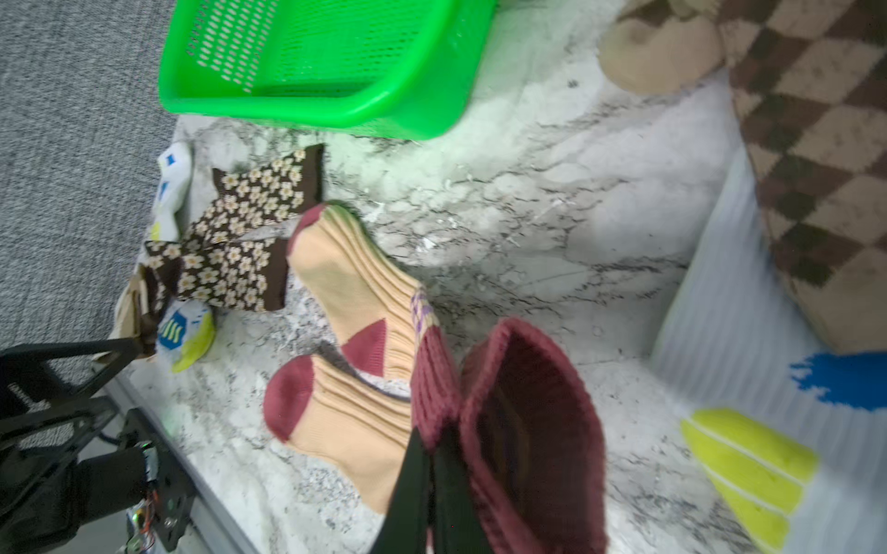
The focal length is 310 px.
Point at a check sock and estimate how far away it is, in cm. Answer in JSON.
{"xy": [365, 293], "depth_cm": 26.1}
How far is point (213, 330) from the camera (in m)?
0.387
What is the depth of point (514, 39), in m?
0.243
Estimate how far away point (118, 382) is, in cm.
50.7
